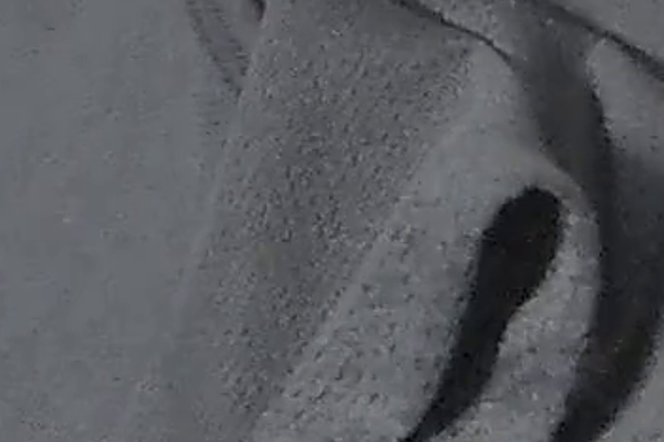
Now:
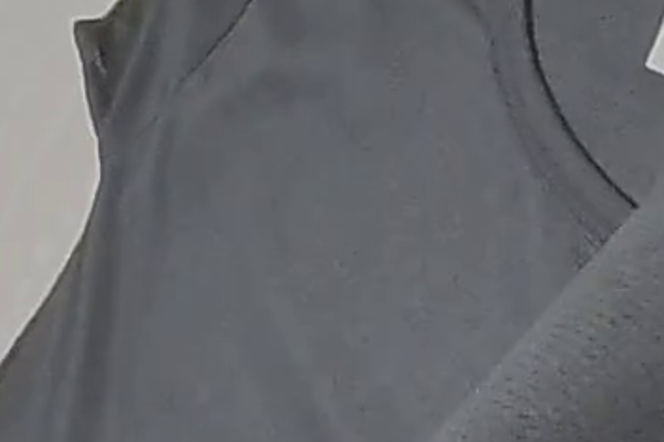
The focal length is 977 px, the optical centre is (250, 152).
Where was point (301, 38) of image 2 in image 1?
out of view
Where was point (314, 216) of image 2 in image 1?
out of view
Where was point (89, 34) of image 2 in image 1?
out of view
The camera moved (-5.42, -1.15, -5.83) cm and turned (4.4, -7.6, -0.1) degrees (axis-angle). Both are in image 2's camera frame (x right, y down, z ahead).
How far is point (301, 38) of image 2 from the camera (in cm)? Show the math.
In image 1: out of view, so can't triangulate
Depth ≈ 34.1 cm
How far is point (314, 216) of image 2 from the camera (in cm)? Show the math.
In image 1: out of view, so can't triangulate
Depth ≈ 30.1 cm
